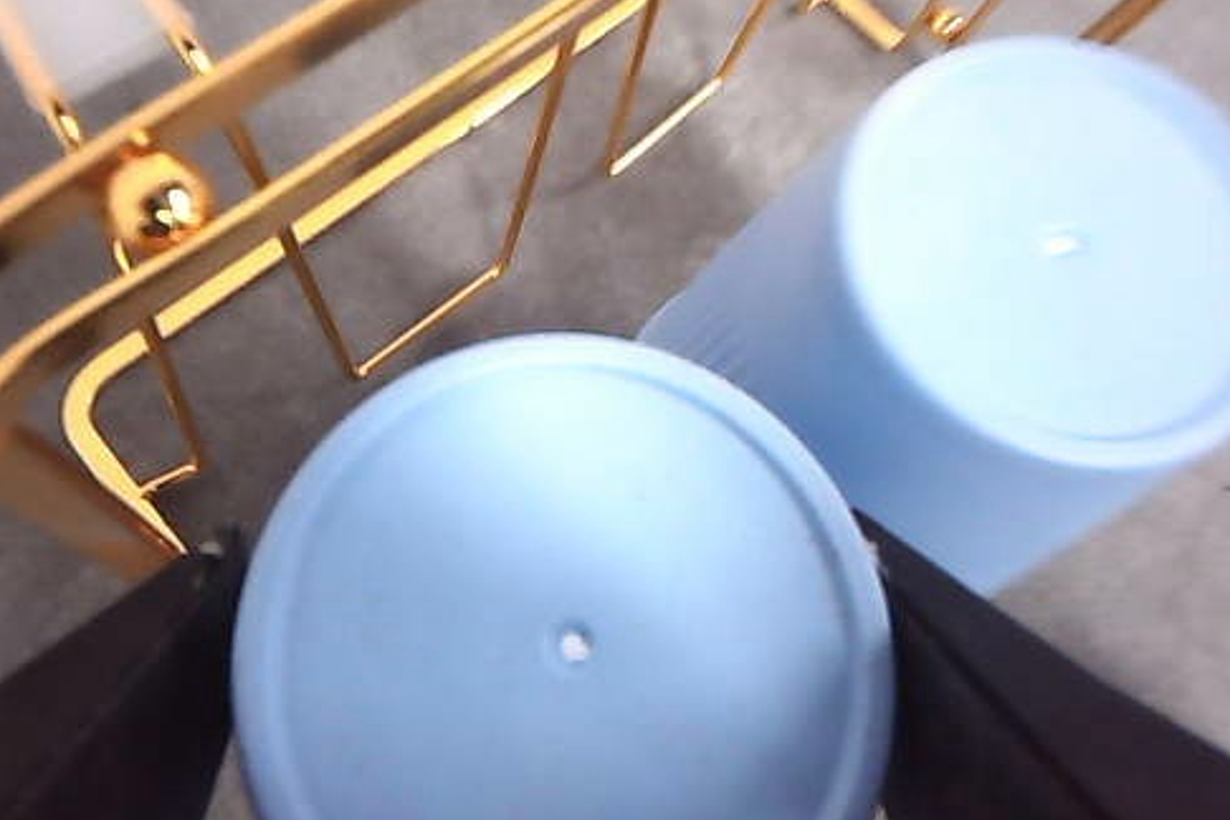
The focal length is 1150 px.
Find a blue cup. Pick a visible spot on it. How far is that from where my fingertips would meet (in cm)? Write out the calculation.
Where the fingertips would meet: at (552, 555), depth ≈ 12.3 cm
Blue cup: at (1021, 297), depth ≈ 13.6 cm
Ahead = object depth − fingertip depth = 13.6 − 12.3 = 1.3 cm
Right of the fingertips ≈ 5.5 cm
Down from the fingertips ≈ -2.7 cm
Straight-line distance = √(ahead² + right² + down²) = √(1.3² + 5.5² + (-2.7)²) = 6.3 cm
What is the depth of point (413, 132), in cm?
10.5
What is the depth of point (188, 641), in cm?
10.3
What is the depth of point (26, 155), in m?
0.28
